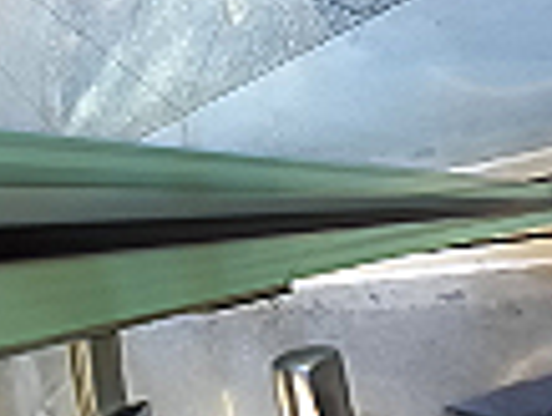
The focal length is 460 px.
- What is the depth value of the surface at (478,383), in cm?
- 110.6cm
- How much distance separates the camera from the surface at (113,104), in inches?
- 61.1in
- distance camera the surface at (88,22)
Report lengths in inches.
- 63.8in
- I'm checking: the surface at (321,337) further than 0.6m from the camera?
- yes
